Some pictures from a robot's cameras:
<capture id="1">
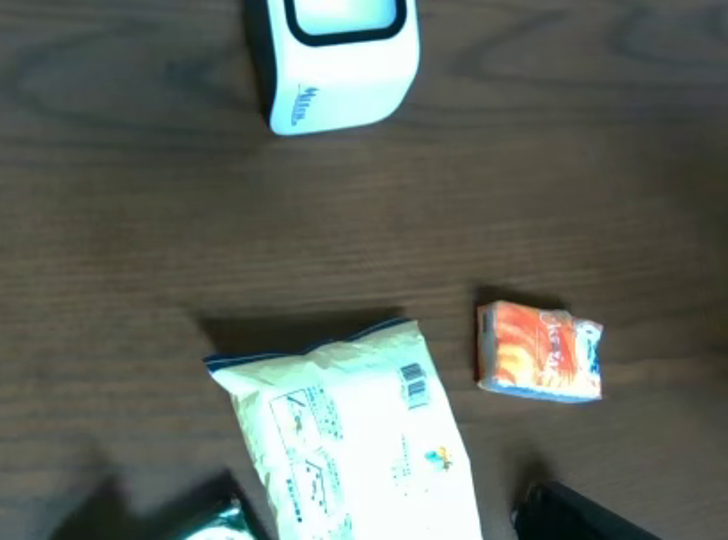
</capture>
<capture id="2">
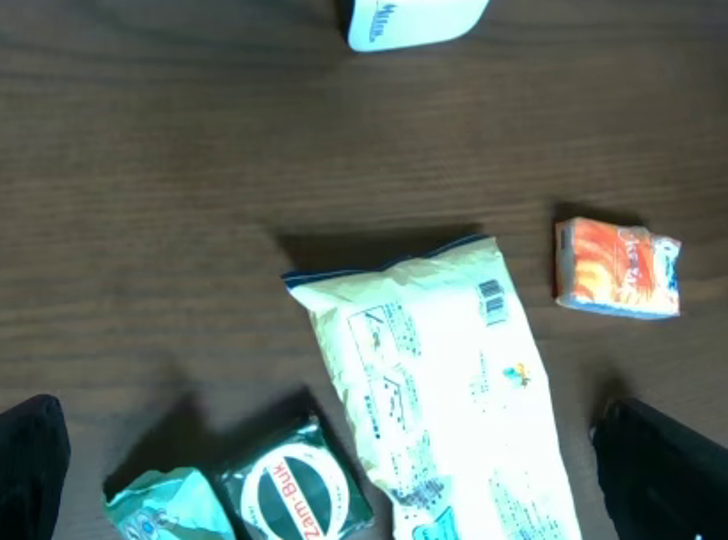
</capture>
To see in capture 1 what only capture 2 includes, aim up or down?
Down
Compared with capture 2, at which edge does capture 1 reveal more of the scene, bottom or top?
Top
